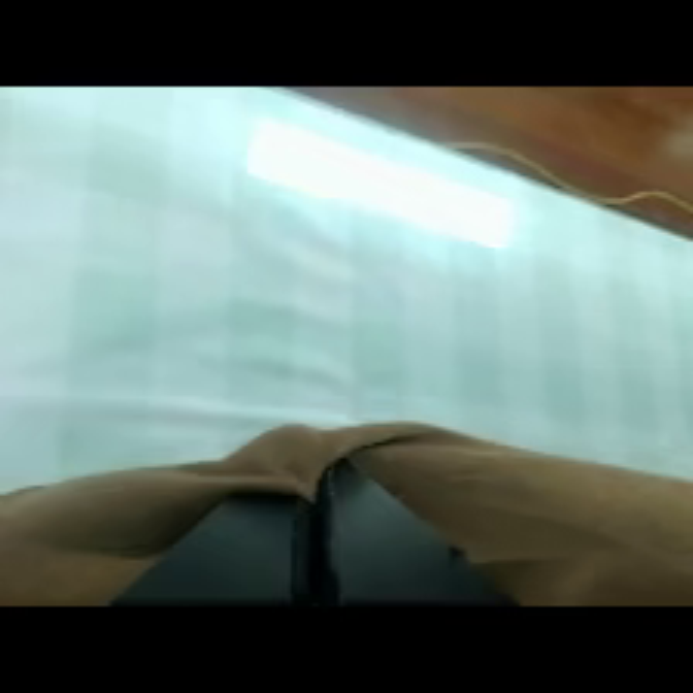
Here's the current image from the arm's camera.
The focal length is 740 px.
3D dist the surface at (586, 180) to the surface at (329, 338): 29.8 centimetres
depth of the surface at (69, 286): 35.5 centimetres
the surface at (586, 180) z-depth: 59.4 centimetres
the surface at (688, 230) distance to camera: 65.3 centimetres
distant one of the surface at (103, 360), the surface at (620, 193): the surface at (620, 193)
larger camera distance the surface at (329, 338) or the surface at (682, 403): the surface at (682, 403)
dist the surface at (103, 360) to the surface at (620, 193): 45.7 centimetres
